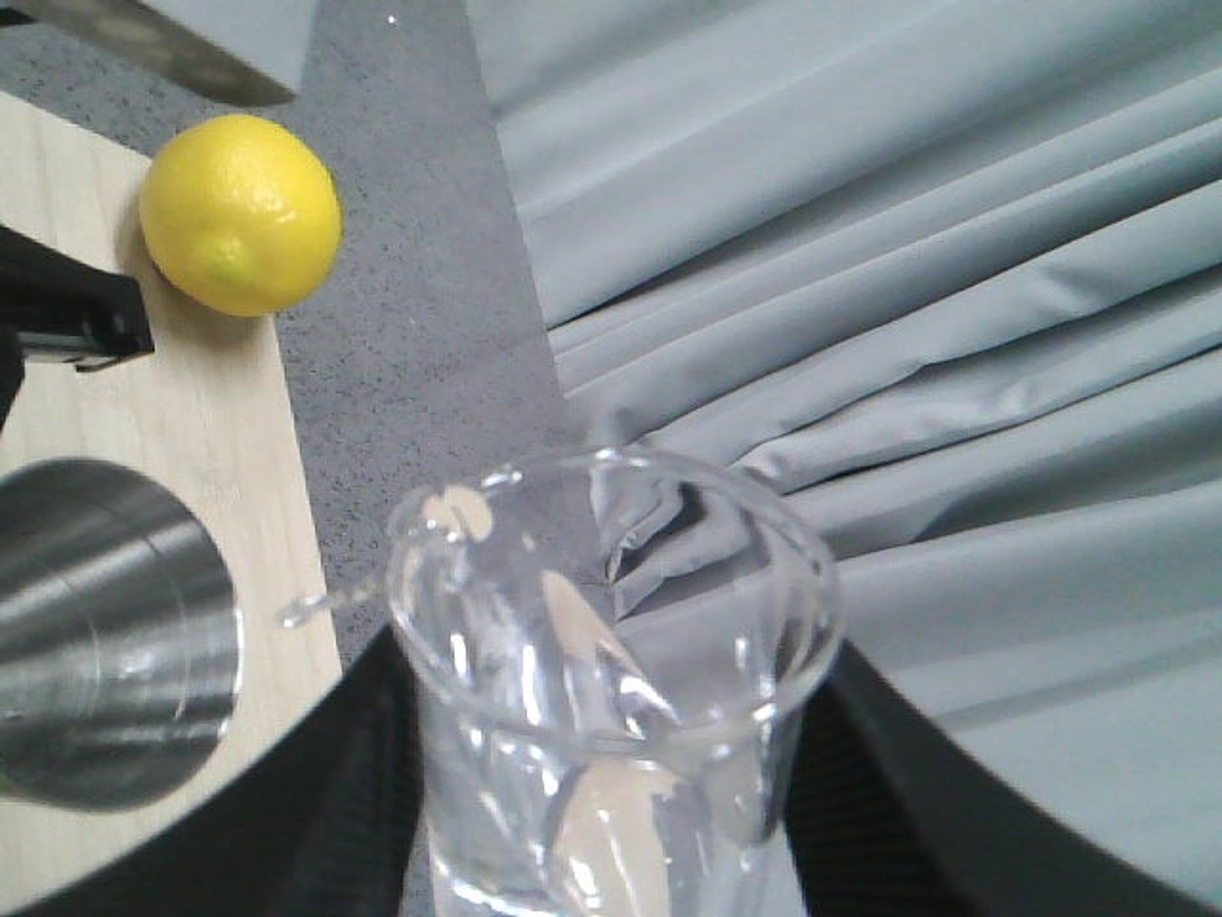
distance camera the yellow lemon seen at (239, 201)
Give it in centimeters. 30.4
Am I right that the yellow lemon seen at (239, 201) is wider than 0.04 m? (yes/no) yes
